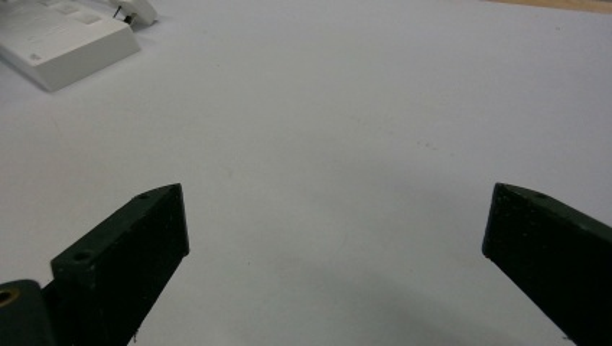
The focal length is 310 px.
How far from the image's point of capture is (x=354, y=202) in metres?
0.163

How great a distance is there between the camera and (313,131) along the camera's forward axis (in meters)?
0.202

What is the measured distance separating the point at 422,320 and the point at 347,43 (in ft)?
0.756

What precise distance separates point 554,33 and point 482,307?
0.850 feet

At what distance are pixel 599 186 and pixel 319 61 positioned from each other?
198 mm

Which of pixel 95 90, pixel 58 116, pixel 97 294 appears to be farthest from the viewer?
pixel 95 90

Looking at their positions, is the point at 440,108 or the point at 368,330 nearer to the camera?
the point at 368,330

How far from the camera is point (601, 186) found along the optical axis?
15.8 cm

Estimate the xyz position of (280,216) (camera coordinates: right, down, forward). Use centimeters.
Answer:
(-1.3, 2.3, 16.1)

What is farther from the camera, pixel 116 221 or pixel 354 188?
pixel 354 188

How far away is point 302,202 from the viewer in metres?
0.166

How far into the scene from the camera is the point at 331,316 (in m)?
0.127

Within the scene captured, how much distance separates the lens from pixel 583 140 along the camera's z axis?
179 mm

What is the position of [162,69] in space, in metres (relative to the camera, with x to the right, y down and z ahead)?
(-0.124, -0.089, 0.271)

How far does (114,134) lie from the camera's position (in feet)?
0.707

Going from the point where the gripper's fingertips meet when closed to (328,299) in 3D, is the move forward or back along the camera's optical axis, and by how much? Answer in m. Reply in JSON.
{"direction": "forward", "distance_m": 0.019}

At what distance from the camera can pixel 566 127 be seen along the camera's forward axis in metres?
0.187

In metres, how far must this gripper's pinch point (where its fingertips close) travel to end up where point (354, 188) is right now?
0.059

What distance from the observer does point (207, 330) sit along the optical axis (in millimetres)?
126

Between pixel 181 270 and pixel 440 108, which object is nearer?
pixel 181 270

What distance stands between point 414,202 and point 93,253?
0.459ft

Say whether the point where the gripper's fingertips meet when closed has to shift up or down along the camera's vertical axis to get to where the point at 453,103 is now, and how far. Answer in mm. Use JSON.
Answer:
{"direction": "up", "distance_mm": 54}

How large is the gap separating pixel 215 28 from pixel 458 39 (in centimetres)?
23.1

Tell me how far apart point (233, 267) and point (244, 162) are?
2.64 inches

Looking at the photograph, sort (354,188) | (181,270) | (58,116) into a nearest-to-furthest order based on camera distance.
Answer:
(181,270), (354,188), (58,116)

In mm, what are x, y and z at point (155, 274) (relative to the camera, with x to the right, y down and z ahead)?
(-36, 24, 74)

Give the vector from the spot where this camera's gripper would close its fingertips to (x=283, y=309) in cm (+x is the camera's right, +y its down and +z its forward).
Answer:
(-1.8, 5.0, 1.8)
